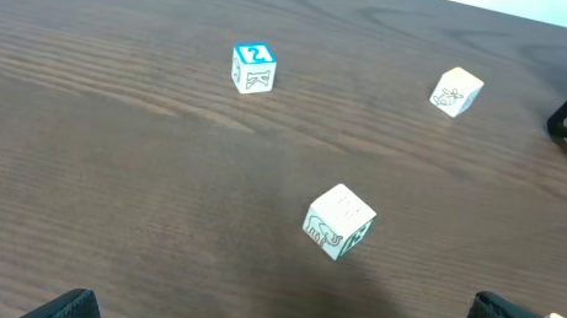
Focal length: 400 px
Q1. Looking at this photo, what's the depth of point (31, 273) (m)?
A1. 0.212 m

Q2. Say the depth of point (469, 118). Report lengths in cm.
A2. 37.7 cm

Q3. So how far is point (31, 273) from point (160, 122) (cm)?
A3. 13.7 cm

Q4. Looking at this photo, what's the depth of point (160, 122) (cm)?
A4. 30.6 cm

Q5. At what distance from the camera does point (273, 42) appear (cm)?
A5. 40.9 cm

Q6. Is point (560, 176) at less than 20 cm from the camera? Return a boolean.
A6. false

